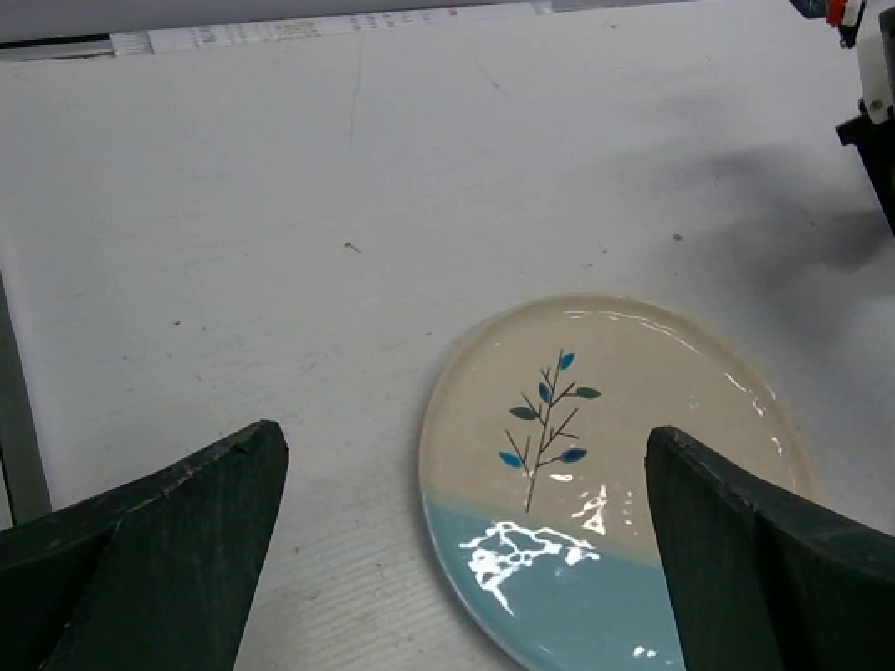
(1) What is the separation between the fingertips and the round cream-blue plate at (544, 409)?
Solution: 18.7 cm
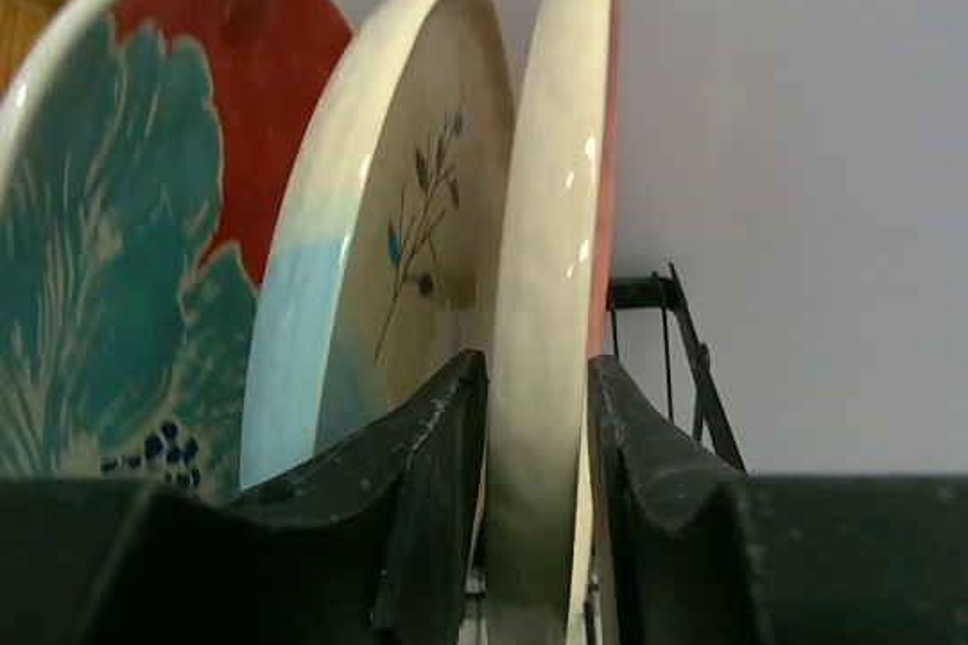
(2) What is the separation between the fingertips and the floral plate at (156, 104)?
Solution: 10.5 cm
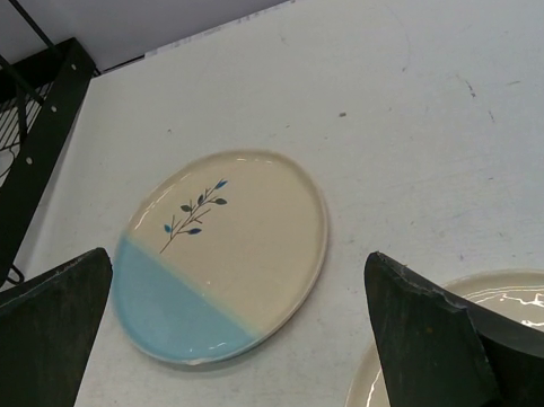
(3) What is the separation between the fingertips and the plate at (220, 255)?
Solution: 23.4 cm
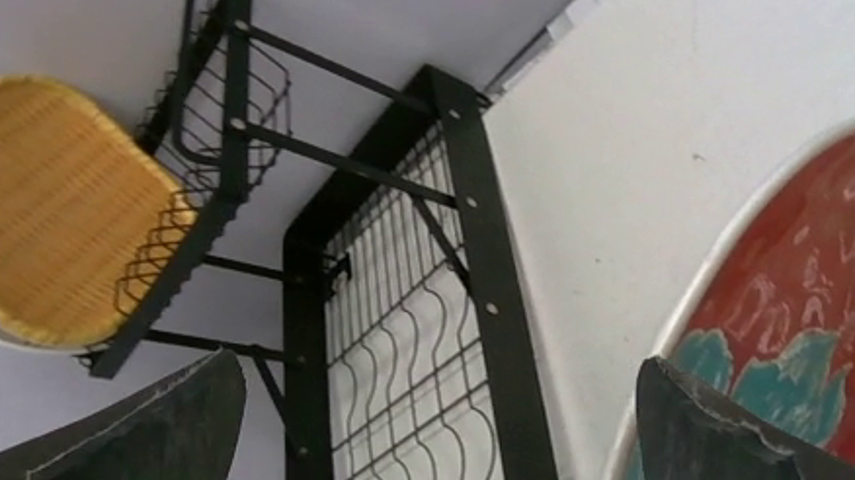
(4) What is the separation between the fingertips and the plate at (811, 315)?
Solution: 16.4 cm
